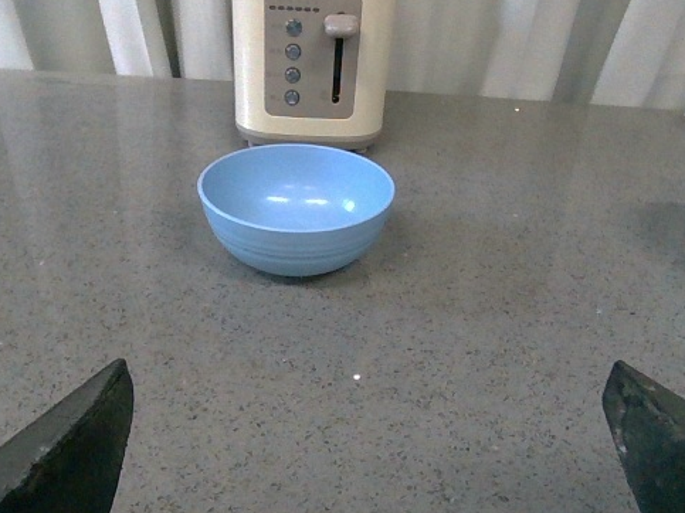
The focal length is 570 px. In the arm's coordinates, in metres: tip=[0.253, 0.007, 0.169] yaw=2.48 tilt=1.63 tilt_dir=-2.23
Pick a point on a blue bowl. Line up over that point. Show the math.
Blue bowl: pixel (297, 209)
Going straight down, the gripper lands: below the picture
Error right in the picture ≈ -0.016 m
Error up in the picture ≈ 0.339 m
Picture right, in the arm's axes = (cos(yaw), sin(yaw)) = (cos(2.48), sin(2.48)) = (-0.789, 0.614)
Picture up, in the arm's axes = (-sin(yaw), cos(yaw)) = (-0.614, -0.789)
Move = error right * picture right + error up * picture up = -0.016 * (-0.789, 0.614) + 0.339 * (-0.614, -0.789) = (-0.196, -0.277) m
Target = tip + move = (0.253, 0.007) + (-0.196, -0.277) = (0.057, -0.270) m
Length of the move = sqrt((-0.196)^2 + (-0.277)^2) = 0.339 m
Lined up to begin with (within 0.02 m)? 0.339 >= 0.02, so no
